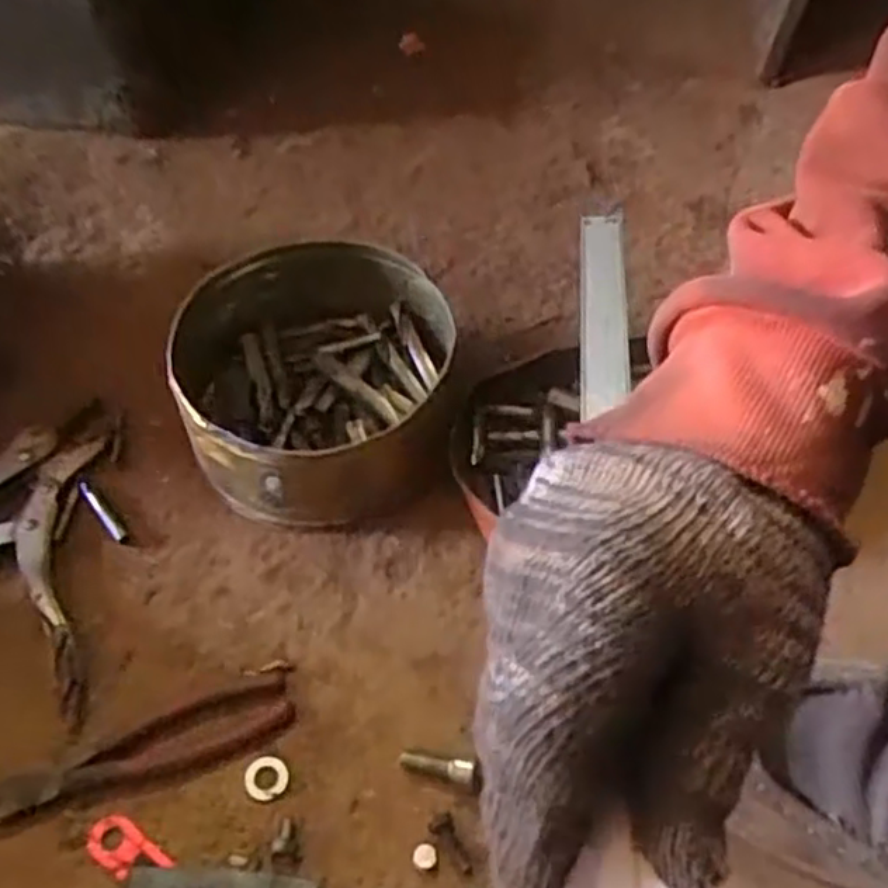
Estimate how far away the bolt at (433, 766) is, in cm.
51.2
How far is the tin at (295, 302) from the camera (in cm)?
63.4
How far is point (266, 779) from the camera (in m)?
0.510
